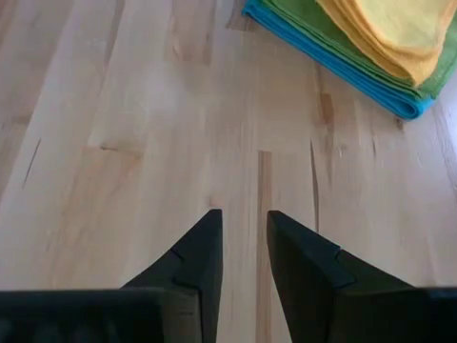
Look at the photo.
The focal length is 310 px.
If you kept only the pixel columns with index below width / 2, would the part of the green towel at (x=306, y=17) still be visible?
No.

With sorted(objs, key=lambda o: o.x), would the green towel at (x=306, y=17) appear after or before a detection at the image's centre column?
After.

